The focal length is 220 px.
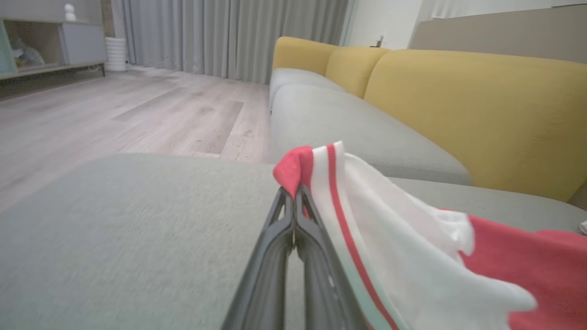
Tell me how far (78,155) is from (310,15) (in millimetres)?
3240

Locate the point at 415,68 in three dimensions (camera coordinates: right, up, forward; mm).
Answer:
(574, 498, 1037)

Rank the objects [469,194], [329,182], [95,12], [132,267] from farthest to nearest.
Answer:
[95,12]
[469,194]
[132,267]
[329,182]

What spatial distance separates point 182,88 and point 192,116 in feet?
3.106

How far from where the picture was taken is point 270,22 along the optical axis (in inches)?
120.67

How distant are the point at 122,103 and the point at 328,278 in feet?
6.818

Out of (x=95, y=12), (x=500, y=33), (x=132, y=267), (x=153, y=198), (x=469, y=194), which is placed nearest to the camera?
(x=132, y=267)

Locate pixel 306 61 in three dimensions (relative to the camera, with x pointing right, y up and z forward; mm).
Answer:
(151, 1287, 2532)

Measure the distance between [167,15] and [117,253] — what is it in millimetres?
3797

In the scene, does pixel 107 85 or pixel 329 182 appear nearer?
pixel 329 182

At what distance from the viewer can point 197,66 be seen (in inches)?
126.78

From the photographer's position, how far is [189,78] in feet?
9.380

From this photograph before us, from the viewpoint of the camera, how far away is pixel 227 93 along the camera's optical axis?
244.6cm

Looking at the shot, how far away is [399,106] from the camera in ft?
3.676

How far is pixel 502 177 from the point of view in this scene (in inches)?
23.90

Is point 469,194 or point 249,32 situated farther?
point 249,32

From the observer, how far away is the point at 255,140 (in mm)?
1424

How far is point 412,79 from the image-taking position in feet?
3.415

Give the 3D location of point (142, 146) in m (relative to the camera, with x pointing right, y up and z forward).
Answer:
(-0.753, 0.139, 1.103)

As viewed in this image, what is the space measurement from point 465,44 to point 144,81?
2744 millimetres

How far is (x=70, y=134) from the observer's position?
1088mm

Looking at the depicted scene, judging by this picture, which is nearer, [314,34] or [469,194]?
[469,194]

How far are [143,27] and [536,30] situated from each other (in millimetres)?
3910
